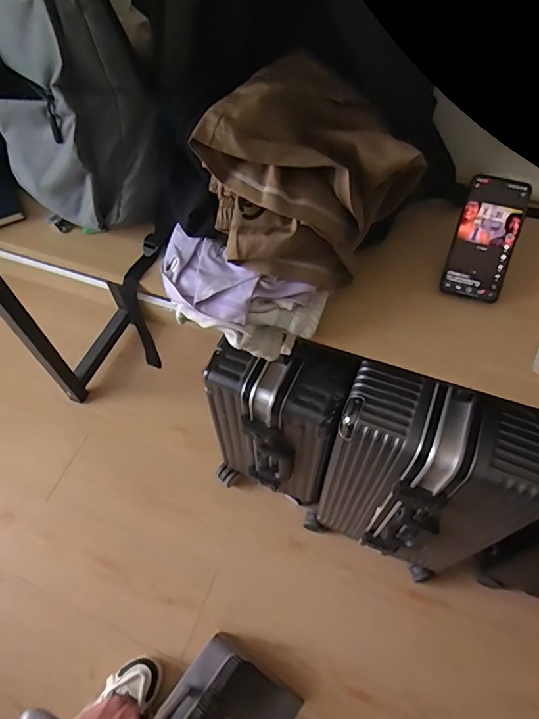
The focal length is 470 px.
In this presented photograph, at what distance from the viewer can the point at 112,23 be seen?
0.564m

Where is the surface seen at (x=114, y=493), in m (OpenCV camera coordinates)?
(-0.408, 0.353, 1.222)

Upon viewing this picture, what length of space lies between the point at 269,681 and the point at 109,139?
1.048 metres

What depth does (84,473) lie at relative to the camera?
124.4 centimetres

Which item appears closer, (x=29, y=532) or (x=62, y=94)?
(x=62, y=94)

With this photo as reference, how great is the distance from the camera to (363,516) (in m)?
0.922

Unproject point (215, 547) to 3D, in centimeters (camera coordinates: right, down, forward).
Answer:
(-12.9, 45.5, 112.6)

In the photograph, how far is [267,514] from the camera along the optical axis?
118.5 cm

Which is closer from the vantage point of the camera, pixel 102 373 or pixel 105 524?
pixel 105 524

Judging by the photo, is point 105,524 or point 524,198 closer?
point 524,198

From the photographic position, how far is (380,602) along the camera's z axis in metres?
1.095

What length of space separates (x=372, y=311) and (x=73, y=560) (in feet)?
3.258

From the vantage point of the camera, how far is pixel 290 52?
0.575m

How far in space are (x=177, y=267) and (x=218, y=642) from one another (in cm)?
78.9

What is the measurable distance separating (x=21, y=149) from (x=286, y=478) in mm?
767

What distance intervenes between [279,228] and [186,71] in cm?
27.0

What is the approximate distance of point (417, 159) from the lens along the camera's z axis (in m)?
0.550

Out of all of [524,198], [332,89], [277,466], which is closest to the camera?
[332,89]

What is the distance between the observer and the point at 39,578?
1145mm

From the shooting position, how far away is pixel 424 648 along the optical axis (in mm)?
1026

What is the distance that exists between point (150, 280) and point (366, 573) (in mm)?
872

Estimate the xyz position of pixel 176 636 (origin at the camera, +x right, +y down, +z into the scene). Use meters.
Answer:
(-0.206, 0.613, 1.031)

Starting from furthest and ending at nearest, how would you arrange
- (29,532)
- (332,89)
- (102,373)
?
(102,373), (29,532), (332,89)
